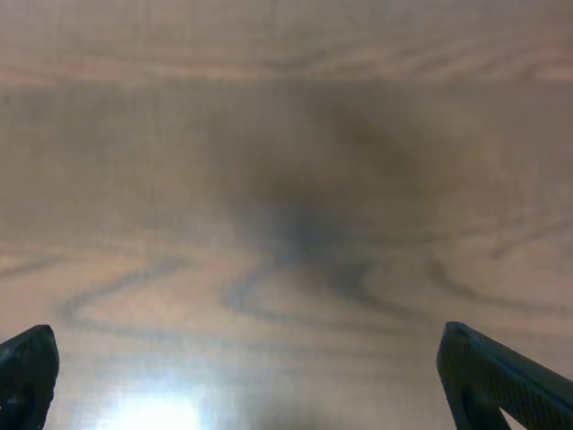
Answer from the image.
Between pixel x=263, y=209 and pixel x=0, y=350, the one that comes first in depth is pixel x=0, y=350.
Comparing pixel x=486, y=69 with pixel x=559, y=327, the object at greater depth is pixel x=486, y=69.
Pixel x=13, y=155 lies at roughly 33 cm from the camera.
